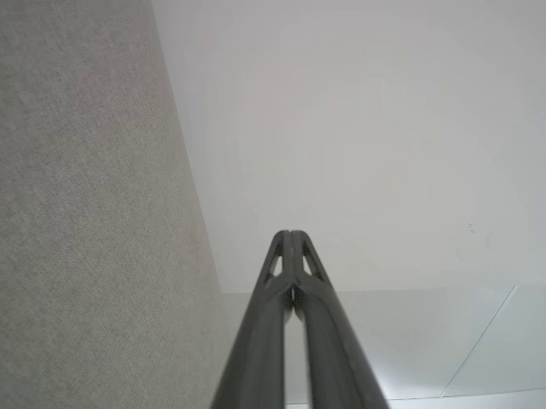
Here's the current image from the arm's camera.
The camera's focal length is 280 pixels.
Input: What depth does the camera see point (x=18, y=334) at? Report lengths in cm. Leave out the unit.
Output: 15.4
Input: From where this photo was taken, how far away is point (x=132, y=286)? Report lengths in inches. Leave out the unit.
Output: 10.0
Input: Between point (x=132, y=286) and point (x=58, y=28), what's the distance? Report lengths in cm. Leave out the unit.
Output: 19.9
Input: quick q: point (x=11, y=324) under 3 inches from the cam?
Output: no
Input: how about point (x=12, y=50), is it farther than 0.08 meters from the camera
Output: yes
